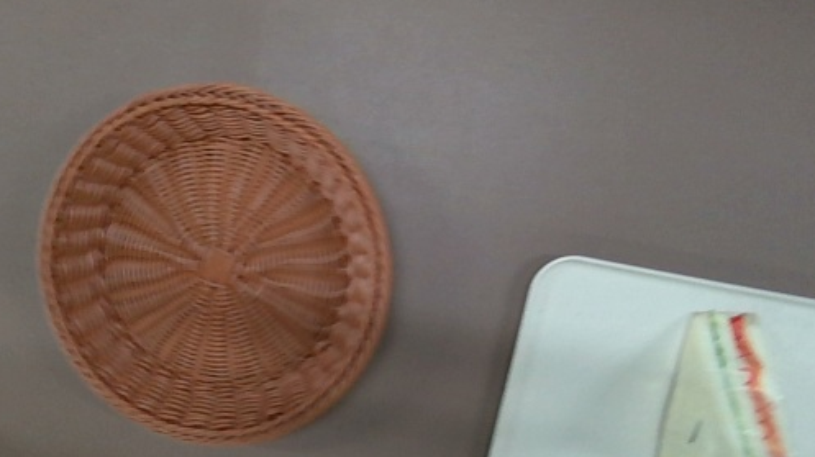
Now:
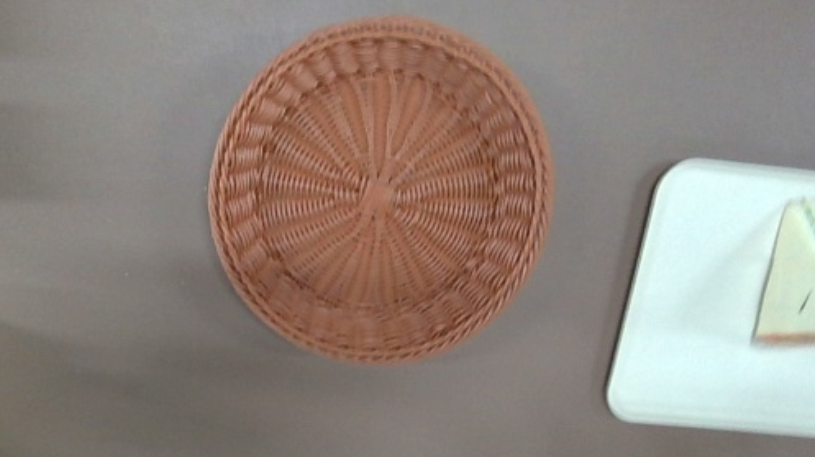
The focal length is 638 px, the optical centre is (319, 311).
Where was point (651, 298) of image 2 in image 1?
[530, 407]
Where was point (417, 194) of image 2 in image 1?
[261, 267]
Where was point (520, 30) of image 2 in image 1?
[381, 104]
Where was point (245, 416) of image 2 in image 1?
out of view
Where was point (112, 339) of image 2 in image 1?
out of view
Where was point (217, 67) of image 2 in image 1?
[74, 126]
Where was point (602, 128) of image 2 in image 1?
[472, 213]
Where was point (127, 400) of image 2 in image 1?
out of view
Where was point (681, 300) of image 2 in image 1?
[565, 412]
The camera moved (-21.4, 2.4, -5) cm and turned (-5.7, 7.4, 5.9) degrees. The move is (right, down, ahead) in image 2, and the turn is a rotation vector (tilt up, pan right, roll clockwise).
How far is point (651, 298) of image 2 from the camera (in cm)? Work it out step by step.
Same point in image 1: (530, 407)
Lens distortion: small
With the camera's turn undone = (530, 407) rotated by (5.7, -7.4, -5.9) degrees = (446, 324)
Parallax in x = 446 − 651 = -205 px
Pixels from centre = 446 − 319 = 127 px
Depth = (focal length × move right − pixels from centre × move ahead) ÷ parallax = (638 × (-21.4) − 127 × (-5)) ÷ (-205) = (-13653.2 − (-635)) ÷ (-205) = -13018.2 ÷ (-205) = 63.5 cm
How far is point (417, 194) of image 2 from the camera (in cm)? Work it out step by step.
Same point in image 1: (261, 267)
Lens distortion: small
With the camera's turn undone = (261, 267) rotated by (5.7, -7.4, -5.9) degrees = (168, 212)
Parallax in x = 168 − 417 = -249 px
Pixels from centre = 168 − 319 = -151 px
Depth = (focal length × move right − pixels from centre × move ahead) ÷ parallax = (638 × (-21.4) − (-151) × (-5)) ÷ (-249) = (-13653.2 − 755) ÷ (-249) = -14408.2 ÷ (-249) = 57.9 cm
